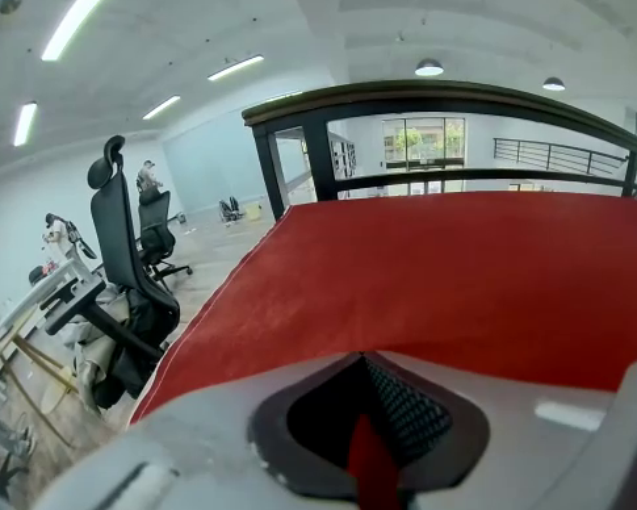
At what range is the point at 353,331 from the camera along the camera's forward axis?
0.142m

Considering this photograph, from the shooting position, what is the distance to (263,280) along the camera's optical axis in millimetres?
224

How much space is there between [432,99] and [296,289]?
51.8cm

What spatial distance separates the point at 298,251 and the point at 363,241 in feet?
0.281

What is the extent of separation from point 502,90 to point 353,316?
2.135 ft

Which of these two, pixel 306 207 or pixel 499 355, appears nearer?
pixel 499 355

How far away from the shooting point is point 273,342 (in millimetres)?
150

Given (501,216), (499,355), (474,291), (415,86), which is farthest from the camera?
(415,86)

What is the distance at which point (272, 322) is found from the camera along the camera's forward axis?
168mm

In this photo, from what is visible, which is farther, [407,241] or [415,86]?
[415,86]

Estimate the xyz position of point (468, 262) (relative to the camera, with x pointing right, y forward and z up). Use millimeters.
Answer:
(152, 168, -8)

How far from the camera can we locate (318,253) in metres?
0.250

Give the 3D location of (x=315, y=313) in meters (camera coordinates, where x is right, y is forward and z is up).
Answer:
(-0.003, 0.166, -0.050)

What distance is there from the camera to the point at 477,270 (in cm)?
15.6

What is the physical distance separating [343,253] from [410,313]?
0.380 feet

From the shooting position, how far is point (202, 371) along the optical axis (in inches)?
5.34

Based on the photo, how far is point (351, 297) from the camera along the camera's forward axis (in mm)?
172

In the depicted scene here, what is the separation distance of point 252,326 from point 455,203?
1.210 ft

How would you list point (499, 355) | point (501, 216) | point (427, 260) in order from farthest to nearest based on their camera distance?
1. point (501, 216)
2. point (427, 260)
3. point (499, 355)

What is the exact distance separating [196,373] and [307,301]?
0.110 metres

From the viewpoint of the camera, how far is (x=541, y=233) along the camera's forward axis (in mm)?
169

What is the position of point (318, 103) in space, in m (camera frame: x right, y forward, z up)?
(-0.013, 0.408, 0.360)
